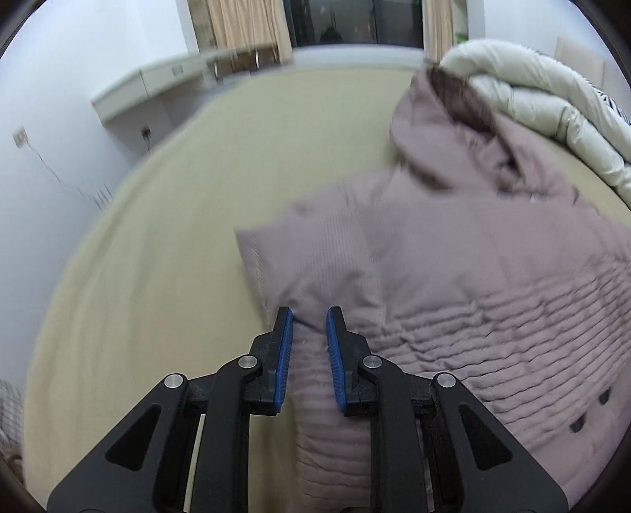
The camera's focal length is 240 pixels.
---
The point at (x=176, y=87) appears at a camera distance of 1332 mm.
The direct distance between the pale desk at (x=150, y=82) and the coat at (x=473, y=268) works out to 1614 mm.
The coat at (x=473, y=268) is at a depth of 122 mm.
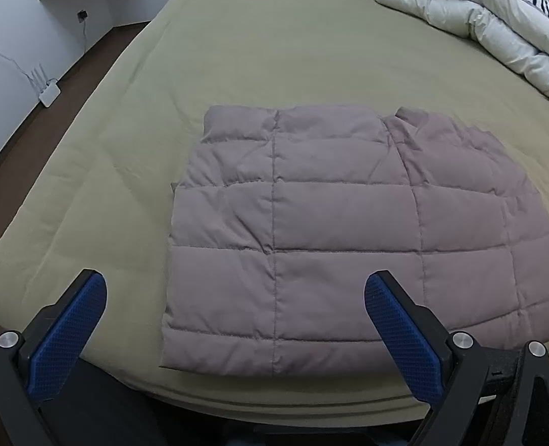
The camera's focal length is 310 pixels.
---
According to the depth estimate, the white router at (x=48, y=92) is 1456 mm from the camera.
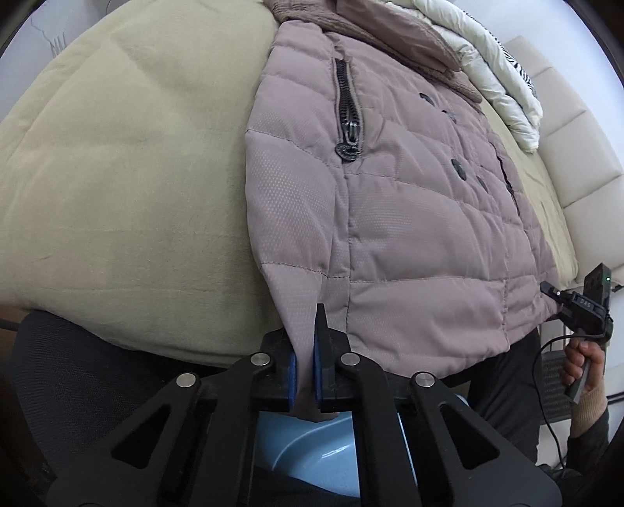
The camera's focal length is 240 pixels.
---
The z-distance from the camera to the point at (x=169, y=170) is 125 mm.
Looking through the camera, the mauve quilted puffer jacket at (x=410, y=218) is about 155 mm away.
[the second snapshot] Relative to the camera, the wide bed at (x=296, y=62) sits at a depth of 601 mm.
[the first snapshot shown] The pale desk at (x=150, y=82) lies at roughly 872 mm from the camera.
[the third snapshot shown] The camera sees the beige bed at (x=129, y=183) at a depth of 116 mm.
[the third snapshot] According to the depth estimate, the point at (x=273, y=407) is 67 mm from the camera.
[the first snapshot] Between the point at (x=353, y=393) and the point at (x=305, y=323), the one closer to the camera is the point at (x=353, y=393).
